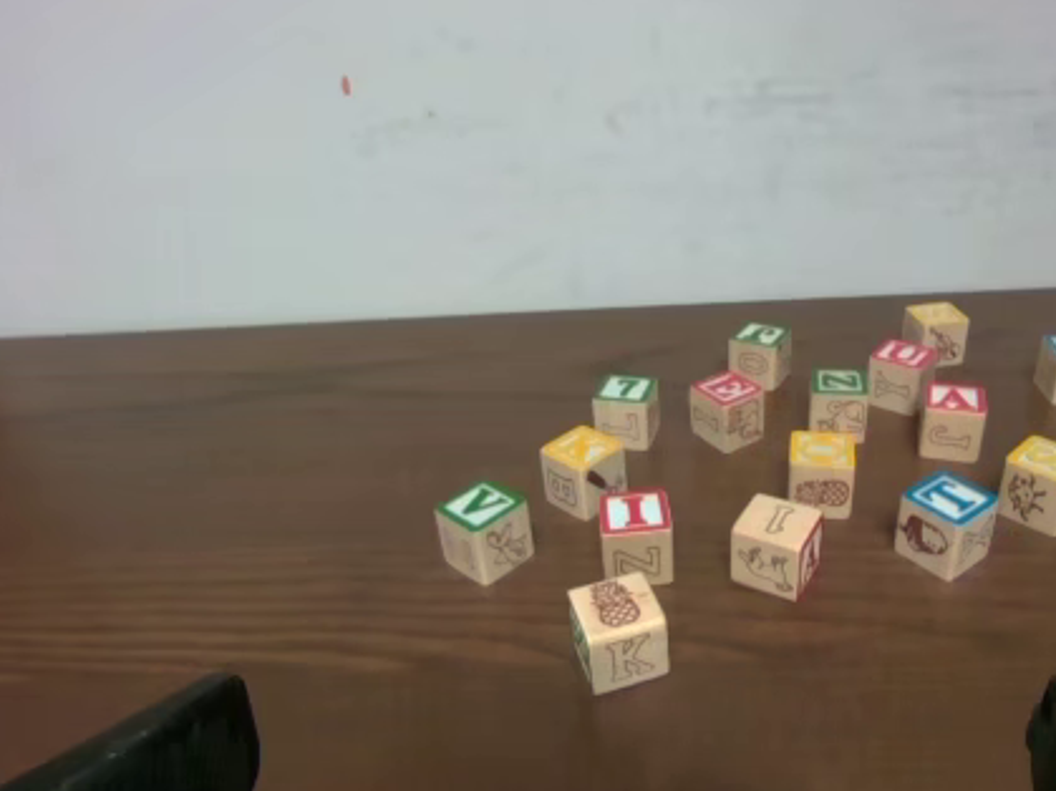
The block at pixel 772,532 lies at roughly 0.34 meters from the camera.
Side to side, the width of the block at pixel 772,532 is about 0.04 meters.
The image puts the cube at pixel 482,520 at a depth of 0.35 meters.
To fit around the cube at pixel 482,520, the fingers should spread 0.04 meters.
